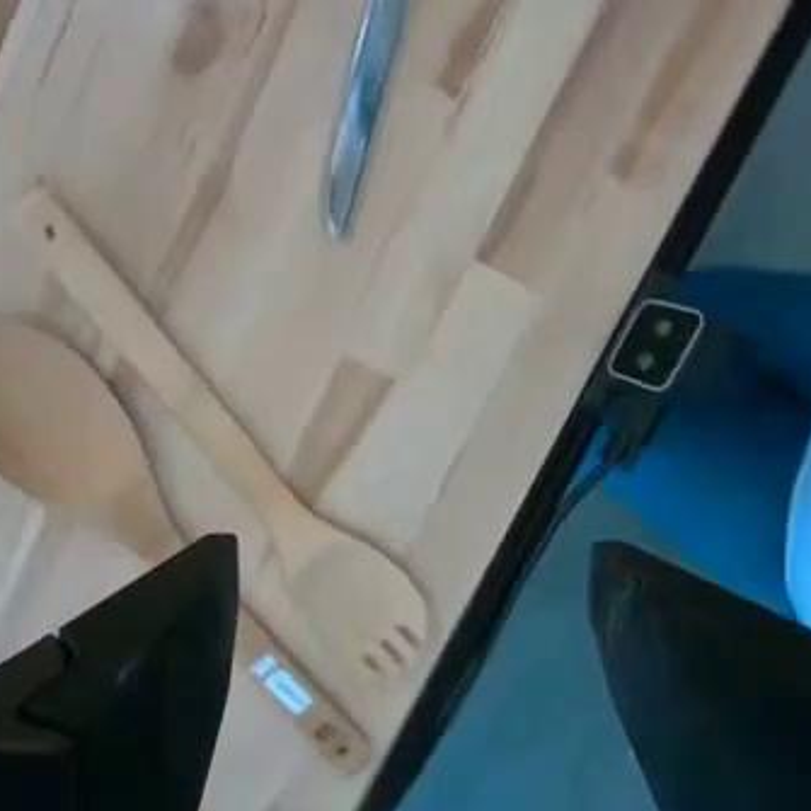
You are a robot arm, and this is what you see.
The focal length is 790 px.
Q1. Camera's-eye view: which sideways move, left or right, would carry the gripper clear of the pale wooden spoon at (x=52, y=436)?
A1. right

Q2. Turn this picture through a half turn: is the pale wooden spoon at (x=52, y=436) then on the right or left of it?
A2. right

